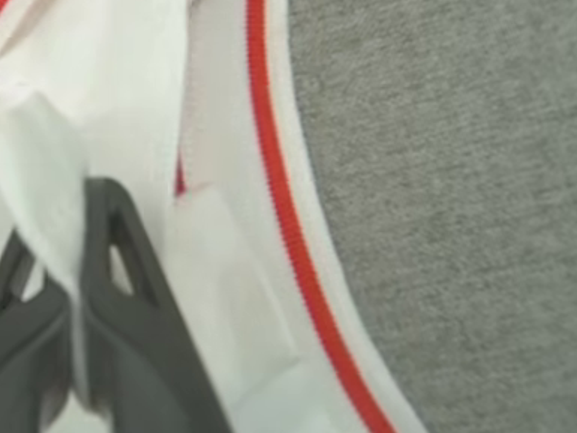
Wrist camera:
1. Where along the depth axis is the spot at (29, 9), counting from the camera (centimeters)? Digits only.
11.6
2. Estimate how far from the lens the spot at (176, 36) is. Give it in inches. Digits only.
4.6
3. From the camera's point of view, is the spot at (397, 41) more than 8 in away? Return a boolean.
False
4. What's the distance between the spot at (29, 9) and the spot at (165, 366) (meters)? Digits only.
0.071
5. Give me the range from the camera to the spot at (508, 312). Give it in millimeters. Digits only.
136
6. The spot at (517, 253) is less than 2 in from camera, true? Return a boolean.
False
